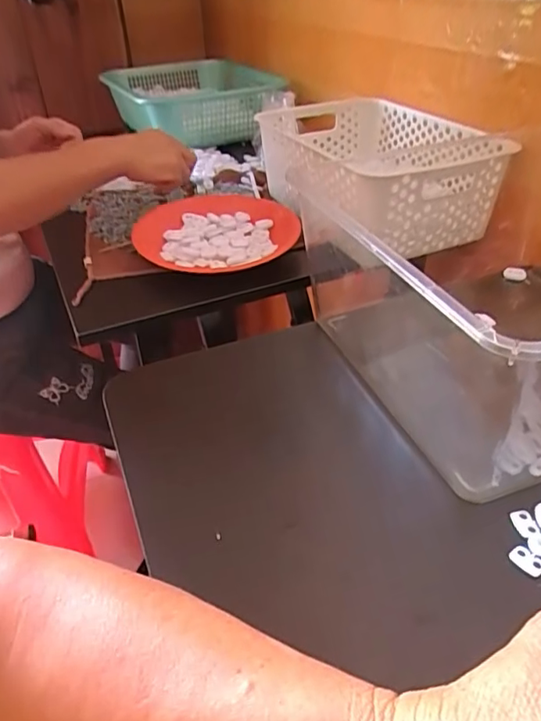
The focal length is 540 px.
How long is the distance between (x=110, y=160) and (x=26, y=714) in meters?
0.567

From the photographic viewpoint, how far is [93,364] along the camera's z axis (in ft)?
2.662

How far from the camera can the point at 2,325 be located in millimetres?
766

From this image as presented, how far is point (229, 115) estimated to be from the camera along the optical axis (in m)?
1.062

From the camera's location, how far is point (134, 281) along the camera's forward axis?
604mm

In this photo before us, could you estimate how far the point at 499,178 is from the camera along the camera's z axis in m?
0.619

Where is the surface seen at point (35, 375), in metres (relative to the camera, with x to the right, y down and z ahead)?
(-0.336, 0.022, 0.773)

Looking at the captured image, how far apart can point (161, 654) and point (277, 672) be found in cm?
5.0

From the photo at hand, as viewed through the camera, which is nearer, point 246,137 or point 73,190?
point 73,190

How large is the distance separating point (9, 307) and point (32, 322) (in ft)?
0.119

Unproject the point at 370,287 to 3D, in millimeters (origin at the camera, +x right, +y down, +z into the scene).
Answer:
(117, -86, 637)

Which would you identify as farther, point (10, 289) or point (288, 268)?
point (10, 289)

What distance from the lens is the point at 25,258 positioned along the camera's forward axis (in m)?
0.843

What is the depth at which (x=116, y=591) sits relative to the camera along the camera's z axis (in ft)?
0.829

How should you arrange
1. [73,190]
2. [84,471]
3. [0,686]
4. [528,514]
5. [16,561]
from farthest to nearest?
1. [84,471]
2. [73,190]
3. [528,514]
4. [16,561]
5. [0,686]

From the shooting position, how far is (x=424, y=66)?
2.669ft

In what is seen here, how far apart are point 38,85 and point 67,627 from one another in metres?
1.009

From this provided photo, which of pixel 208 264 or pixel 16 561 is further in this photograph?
pixel 208 264

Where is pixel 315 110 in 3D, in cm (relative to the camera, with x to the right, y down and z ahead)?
(6.4, -35.7, 77.4)

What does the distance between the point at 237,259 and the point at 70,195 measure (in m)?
0.269

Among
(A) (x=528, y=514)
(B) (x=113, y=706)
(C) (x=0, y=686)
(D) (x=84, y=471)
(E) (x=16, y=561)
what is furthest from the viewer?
(D) (x=84, y=471)

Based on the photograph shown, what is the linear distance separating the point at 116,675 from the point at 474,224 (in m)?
0.591

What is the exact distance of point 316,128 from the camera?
801mm
